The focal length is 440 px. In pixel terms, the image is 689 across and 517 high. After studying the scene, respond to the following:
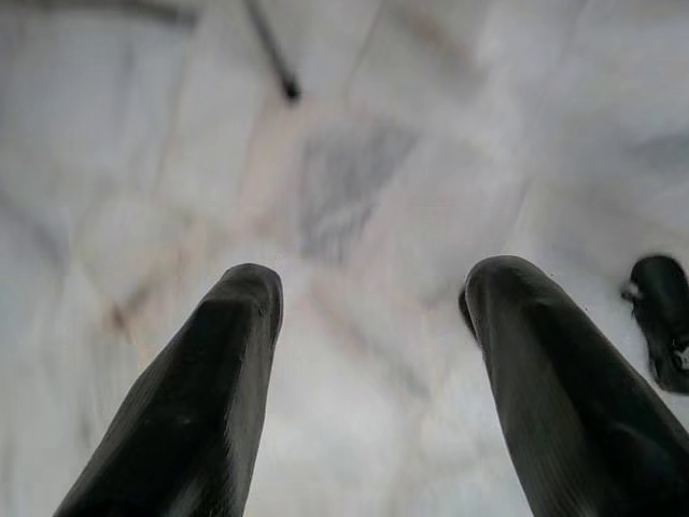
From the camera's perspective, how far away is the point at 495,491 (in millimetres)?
641

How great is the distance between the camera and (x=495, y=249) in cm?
63.7

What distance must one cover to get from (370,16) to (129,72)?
0.473 m

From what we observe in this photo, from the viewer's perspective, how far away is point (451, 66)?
2.126 ft

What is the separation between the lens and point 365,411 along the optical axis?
0.669 m

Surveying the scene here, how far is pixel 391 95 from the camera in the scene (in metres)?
0.662

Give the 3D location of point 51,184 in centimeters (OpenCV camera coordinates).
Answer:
(-57.4, -14.3, 83.2)

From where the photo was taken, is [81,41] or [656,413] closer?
[656,413]

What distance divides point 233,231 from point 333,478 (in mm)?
421

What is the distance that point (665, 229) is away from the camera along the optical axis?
599 mm

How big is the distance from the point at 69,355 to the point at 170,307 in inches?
9.16

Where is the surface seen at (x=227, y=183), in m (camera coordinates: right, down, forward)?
(-0.203, -0.126, 0.724)

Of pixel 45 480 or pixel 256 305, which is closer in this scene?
pixel 256 305

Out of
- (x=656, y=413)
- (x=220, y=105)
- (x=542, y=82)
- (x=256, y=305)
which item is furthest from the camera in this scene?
(x=220, y=105)

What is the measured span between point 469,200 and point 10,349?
0.872 metres

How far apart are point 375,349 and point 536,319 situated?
23.90 inches

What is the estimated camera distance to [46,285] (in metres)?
0.813

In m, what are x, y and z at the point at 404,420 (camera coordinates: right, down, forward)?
(0.081, 0.242, 0.659)

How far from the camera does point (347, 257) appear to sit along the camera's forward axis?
0.673 m

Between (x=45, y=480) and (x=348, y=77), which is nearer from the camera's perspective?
(x=348, y=77)

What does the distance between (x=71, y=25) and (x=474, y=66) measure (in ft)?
2.508

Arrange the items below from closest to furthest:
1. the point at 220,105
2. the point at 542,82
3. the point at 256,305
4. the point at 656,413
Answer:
the point at 656,413 < the point at 256,305 < the point at 542,82 < the point at 220,105

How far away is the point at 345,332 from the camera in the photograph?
674mm
